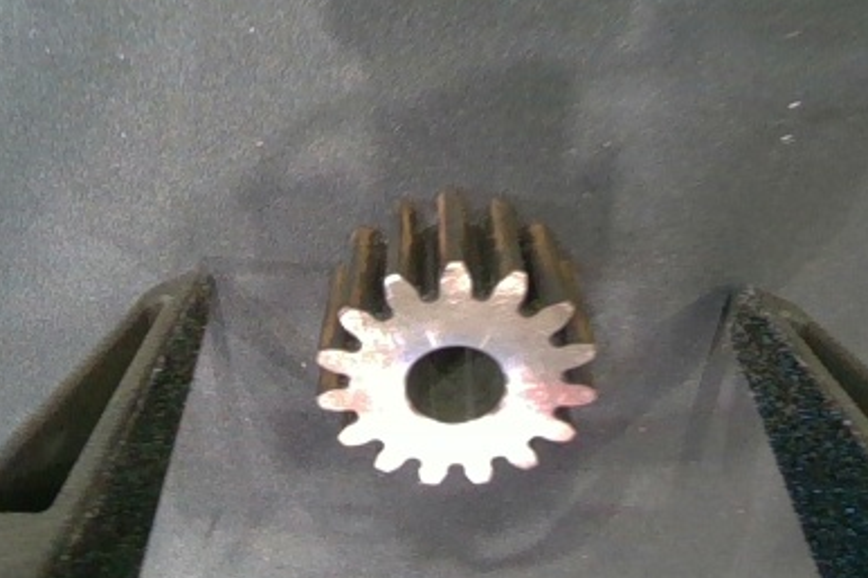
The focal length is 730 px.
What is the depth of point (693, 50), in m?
0.104
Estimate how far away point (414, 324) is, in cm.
10.2
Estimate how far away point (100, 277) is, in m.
0.126
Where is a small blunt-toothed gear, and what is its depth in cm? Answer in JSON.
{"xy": [457, 338], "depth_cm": 10.3}
